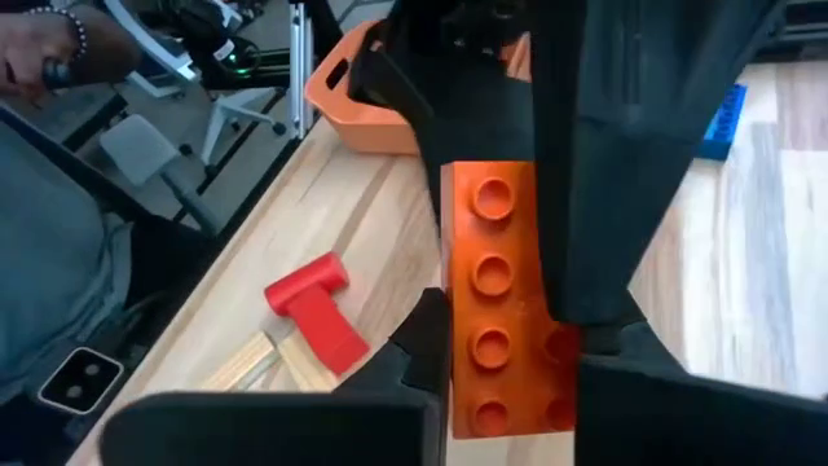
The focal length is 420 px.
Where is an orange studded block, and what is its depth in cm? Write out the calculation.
Position in the image: (503, 311)
Edge pixels: (504, 161), (517, 434)
Span in pixels = √((517 − 504)² + (434 − 161)²) = 273 px
Real span ≈ 6.0 cm
Depth = focal length × real span / span in pixels = 420 × 6.0 / 273 = 9.2 cm
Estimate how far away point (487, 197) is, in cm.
9.0
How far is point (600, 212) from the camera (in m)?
0.07
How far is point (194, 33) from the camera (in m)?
0.60
